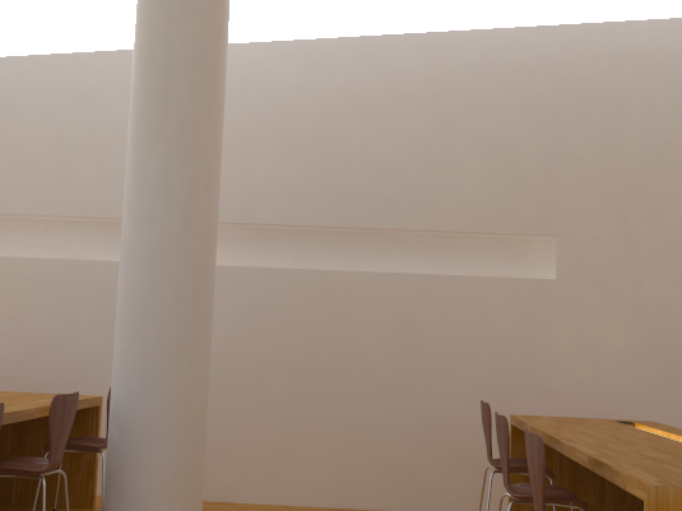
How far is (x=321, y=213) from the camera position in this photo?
6.76m

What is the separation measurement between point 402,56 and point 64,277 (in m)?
2.44

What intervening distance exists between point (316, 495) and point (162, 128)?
2681mm

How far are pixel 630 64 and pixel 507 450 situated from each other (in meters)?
3.20

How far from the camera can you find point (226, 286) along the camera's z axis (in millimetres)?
6748

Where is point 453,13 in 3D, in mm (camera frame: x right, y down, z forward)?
(695, -1500, 6958)

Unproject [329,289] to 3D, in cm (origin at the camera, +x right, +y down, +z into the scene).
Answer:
(-7, 20, 673)

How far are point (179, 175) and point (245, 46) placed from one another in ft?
7.16

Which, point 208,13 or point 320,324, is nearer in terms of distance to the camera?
point 208,13

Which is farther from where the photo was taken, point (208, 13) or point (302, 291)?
point (302, 291)

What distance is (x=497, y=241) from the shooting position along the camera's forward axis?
6933 millimetres

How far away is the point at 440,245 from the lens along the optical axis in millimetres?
6942

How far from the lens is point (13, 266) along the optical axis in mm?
6804

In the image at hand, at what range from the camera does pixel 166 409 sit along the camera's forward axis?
15.8 feet

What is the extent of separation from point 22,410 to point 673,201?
393cm

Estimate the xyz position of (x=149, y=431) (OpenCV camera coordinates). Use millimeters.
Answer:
(-809, 743, 4798)

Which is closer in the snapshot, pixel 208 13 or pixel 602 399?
pixel 208 13

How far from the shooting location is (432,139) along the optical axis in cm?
678

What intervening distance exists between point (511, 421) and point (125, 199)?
8.00 ft

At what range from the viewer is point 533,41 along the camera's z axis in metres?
6.80

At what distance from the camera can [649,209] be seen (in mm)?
6697
